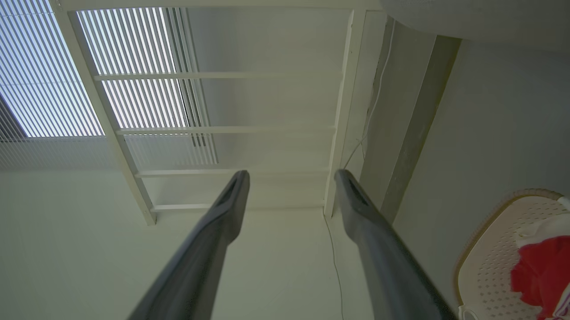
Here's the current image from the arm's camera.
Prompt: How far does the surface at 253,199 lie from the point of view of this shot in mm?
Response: 1030 mm.

